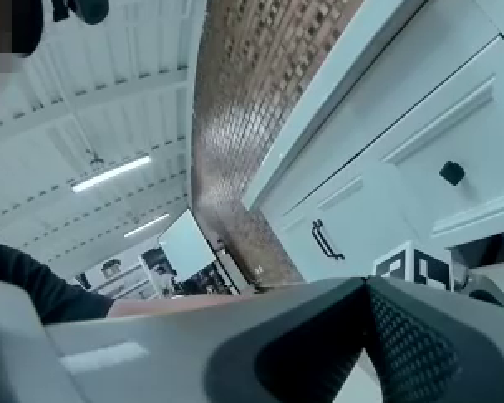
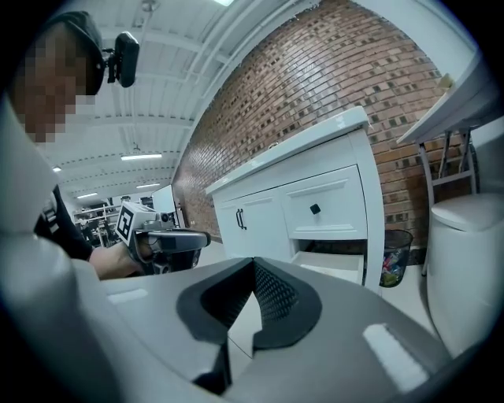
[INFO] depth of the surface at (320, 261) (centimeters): 40.3
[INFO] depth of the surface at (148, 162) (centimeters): 301.5
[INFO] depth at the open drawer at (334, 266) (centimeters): 35.8
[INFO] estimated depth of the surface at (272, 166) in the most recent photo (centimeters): 47.7
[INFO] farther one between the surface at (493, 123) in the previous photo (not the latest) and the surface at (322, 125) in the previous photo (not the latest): surface at (322, 125) in the previous photo (not the latest)
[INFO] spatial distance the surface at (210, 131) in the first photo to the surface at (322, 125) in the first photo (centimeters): 252.4
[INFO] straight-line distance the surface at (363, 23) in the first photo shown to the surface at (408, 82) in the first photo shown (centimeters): 9.9
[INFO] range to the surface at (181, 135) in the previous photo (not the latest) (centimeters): 405.7
